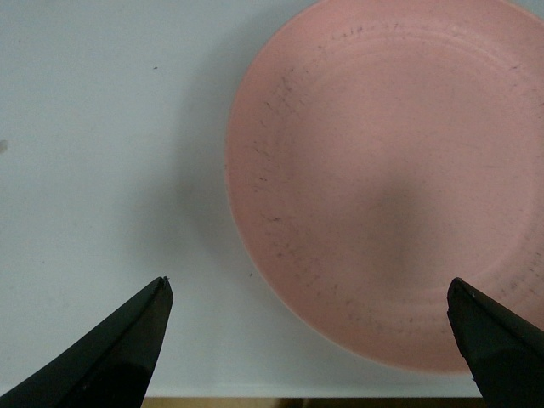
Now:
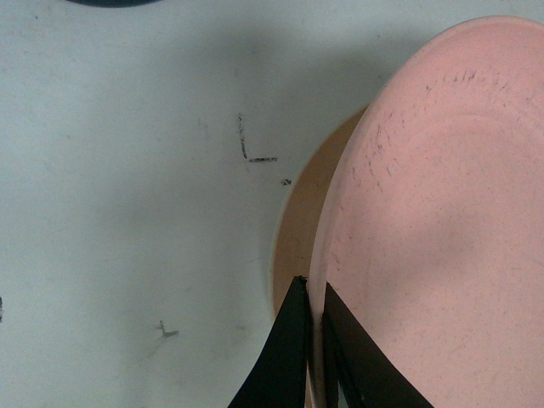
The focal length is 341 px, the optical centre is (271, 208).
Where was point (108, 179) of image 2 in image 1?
[450, 70]
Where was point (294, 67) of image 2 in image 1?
out of view
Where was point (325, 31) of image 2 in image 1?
out of view
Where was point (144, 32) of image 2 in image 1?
out of view
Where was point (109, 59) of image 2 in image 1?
out of view
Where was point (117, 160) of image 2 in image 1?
[456, 56]
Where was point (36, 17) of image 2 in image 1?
out of view
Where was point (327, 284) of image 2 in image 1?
on the gripper
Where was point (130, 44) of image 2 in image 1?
out of view
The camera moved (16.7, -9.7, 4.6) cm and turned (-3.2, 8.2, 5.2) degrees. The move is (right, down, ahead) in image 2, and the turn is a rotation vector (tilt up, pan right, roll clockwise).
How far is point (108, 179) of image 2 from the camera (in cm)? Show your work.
Same point in image 1: (450, 70)
Lens distortion: small
Without the rotation = (450, 70) rotated by (3.2, -8.2, -5.2) degrees = (382, 43)
Shift in x = 382 − 108 = 274 px
Pixels from centre = 382 − 271 = 111 px
Depth = (focal length × move right − pixels from centre × move ahead) ÷ shift = (341 × 16.7 − 111 × 4.6) ÷ 274 = (5694.7 − 510.6) ÷ 274 = 5184.1 ÷ 274 = 18.9 cm
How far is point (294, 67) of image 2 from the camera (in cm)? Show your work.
Same point in image 1: out of view, so can't triangulate
Depth by eye ≈ 20.9 cm
